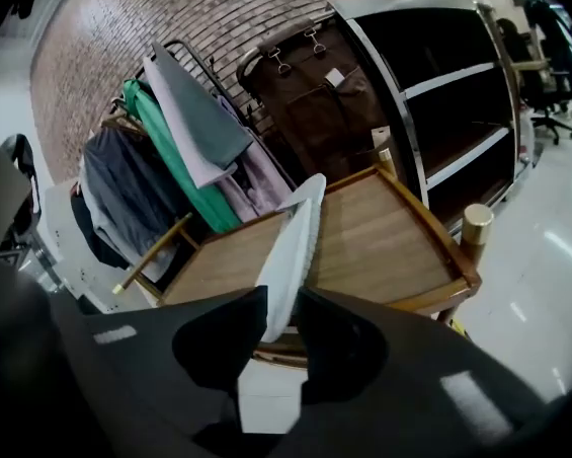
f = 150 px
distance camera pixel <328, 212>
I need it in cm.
28.7 centimeters
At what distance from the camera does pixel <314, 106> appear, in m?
0.293 meters
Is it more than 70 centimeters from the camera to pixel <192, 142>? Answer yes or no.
no
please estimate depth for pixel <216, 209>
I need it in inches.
18.2 inches
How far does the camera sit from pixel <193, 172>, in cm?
34.4 centimeters
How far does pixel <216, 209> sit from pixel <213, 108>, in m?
0.290 meters
